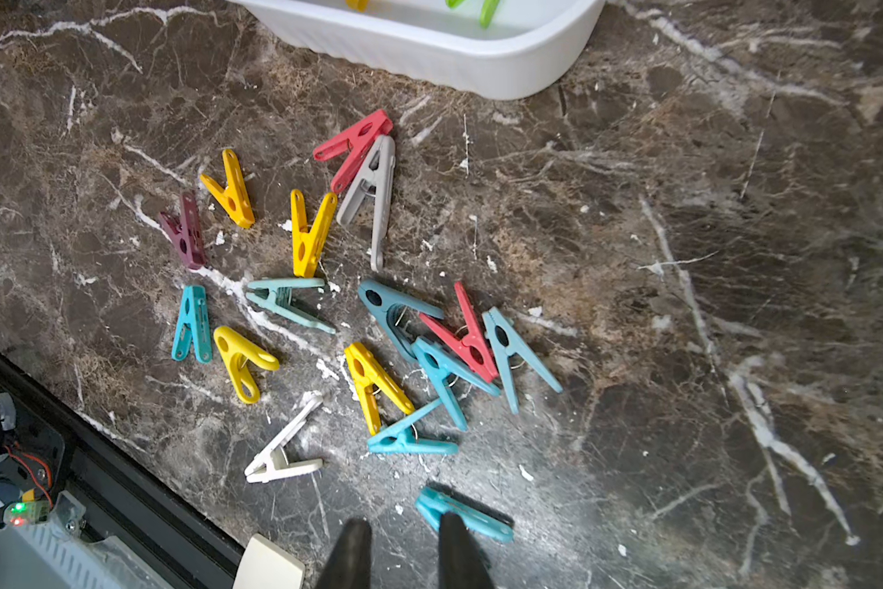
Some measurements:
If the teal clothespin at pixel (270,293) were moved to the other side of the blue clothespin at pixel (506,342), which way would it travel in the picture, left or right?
right

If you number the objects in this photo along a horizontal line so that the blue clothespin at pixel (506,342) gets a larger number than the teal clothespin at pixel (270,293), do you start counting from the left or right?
left

